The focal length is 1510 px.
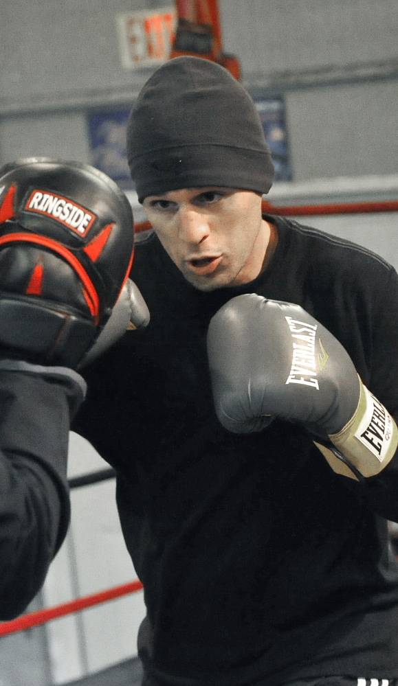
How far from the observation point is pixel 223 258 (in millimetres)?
1802

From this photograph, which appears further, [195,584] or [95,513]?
[95,513]

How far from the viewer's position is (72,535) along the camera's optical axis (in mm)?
6664

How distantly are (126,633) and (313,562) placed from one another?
5.10 meters

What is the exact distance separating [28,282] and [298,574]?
72 cm

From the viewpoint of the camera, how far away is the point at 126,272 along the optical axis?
1.41 meters

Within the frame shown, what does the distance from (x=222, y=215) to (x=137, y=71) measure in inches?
286

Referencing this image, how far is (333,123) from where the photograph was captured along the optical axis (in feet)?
29.6

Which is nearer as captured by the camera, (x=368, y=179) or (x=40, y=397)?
(x=40, y=397)

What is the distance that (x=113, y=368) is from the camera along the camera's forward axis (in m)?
1.92

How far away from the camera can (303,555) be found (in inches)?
73.1

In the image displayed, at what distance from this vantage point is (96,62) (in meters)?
8.80

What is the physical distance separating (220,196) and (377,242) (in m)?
5.00

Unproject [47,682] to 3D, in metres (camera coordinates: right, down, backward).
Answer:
(-0.65, 1.44, -6.40)

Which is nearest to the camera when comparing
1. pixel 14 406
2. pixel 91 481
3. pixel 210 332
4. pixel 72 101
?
pixel 14 406

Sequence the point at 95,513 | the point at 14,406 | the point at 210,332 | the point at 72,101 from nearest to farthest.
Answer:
the point at 14,406, the point at 210,332, the point at 95,513, the point at 72,101

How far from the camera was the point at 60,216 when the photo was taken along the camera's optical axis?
4.30 feet

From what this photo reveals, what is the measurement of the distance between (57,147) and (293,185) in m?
1.39

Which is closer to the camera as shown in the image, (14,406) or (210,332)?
(14,406)

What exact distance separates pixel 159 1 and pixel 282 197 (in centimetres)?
137

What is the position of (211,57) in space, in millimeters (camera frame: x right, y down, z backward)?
(35, -803, -4227)

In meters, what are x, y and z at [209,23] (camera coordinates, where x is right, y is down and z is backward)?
(0.03, -0.98, -4.62)

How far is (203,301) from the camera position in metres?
1.92
